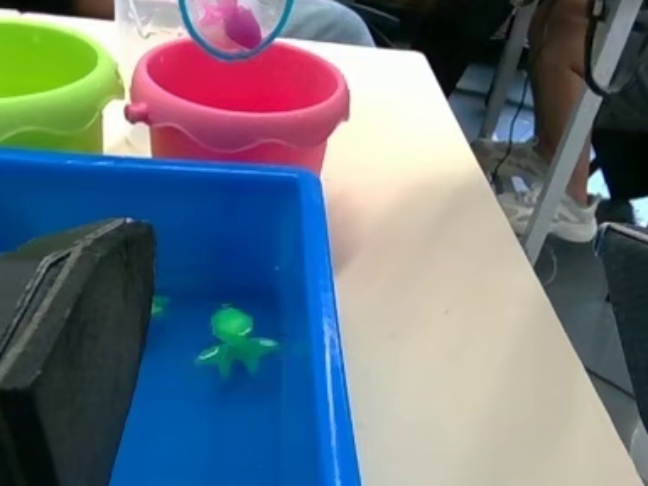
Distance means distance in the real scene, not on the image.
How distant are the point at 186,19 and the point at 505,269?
24.0 centimetres

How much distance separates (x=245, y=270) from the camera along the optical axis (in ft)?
1.035

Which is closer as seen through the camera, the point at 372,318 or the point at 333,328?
the point at 333,328

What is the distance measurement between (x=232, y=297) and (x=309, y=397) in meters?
0.114

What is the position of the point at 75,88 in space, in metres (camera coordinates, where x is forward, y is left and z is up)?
(0.325, 0.120, 0.074)

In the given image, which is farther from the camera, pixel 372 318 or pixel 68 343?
pixel 372 318

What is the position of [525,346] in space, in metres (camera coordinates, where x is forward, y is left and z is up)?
(0.359, -0.110, -0.057)

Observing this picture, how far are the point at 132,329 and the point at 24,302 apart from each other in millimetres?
22

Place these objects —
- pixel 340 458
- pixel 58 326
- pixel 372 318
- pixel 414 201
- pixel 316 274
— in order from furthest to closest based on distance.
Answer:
1. pixel 414 201
2. pixel 372 318
3. pixel 316 274
4. pixel 340 458
5. pixel 58 326

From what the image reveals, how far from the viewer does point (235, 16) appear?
0.372 metres

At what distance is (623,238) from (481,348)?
268 mm

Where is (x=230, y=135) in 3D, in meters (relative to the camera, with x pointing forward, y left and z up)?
(0.324, 0.045, 0.051)

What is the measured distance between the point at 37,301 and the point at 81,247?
0.011 meters

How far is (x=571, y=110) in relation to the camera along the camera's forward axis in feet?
4.819

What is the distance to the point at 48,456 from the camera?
0.062 m

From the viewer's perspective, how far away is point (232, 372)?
0.288m

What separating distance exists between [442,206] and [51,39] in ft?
0.873

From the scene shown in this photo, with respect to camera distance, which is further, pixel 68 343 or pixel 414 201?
pixel 414 201

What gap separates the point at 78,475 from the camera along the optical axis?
6.8 cm

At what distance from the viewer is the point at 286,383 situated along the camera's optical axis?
27.4 centimetres

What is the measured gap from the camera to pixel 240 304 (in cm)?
32.2

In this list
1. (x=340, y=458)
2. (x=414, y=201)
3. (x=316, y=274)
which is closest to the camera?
(x=340, y=458)

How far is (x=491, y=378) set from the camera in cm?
33.4
